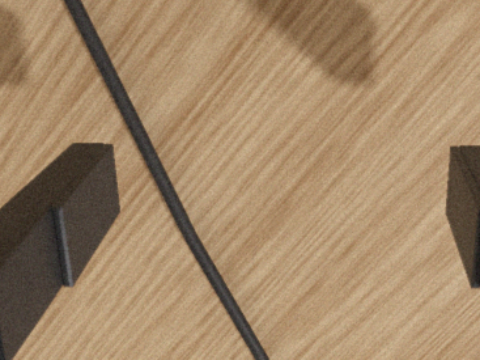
Is the arm lined up on the spot at 334,342, give or take 1.1 inches? no
How far to go forward till I'm level with the spot at 334,342 in inches? Leave out the unit. 1.0
